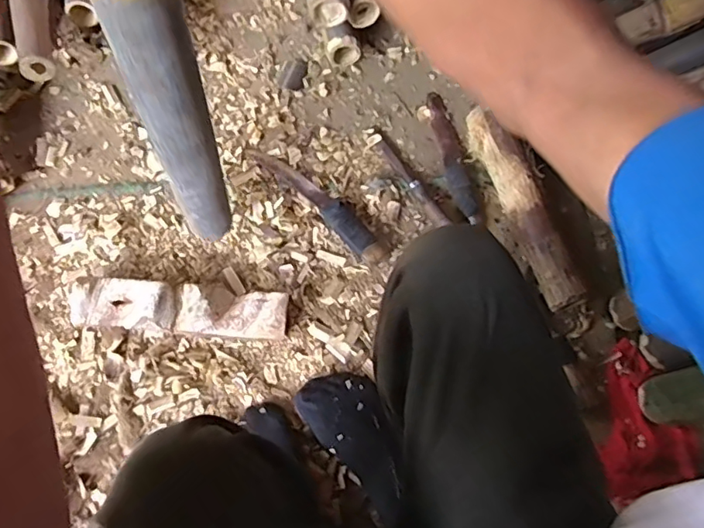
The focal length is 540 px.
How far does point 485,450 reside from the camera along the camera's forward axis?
1.309 ft

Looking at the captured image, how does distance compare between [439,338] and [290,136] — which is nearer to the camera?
[439,338]

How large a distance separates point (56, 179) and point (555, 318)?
808 millimetres

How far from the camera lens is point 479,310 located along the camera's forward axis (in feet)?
1.22

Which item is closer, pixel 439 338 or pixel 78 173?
pixel 439 338

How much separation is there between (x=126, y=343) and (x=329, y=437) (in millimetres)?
320

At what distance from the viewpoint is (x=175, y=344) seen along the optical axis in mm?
757

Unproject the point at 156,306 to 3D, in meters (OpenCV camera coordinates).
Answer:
(-0.272, 0.059, 0.731)

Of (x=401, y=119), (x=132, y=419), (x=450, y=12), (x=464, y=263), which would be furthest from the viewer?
(x=401, y=119)

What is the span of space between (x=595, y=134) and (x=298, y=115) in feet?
2.35

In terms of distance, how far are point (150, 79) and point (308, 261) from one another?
41.8cm

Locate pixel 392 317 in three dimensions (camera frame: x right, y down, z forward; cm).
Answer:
(2.9, 3.9, 39.9)

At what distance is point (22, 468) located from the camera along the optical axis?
22.2 centimetres

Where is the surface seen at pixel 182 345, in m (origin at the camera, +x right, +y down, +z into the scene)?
(-0.244, 0.117, 0.755)

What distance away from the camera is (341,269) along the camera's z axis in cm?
83.1

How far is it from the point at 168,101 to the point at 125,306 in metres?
0.37

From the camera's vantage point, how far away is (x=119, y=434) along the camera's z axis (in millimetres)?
703

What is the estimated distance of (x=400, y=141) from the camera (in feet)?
3.04

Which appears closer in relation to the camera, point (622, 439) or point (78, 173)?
point (622, 439)

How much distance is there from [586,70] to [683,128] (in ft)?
0.20

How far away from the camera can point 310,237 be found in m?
0.84

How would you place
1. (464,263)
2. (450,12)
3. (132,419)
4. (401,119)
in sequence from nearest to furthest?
(450,12) < (464,263) < (132,419) < (401,119)

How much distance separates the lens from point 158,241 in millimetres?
817
